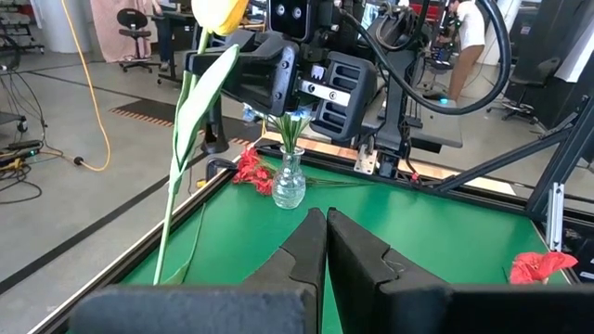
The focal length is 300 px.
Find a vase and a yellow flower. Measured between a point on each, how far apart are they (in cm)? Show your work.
Vase: at (290, 179), depth ≈ 63.6 cm
Yellow flower: at (213, 21), depth ≈ 18.8 cm
Gap in the image plane ≈ 11.8 cm
Depth gap = 63.6 - 18.8 = 44.8 cm
Straight-line distance = √(gap in the image plane² + depth gap²) = √(11.8² + 44.8²) = 46.3 cm
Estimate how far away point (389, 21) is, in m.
0.46
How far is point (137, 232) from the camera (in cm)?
177.8
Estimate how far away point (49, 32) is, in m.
4.97
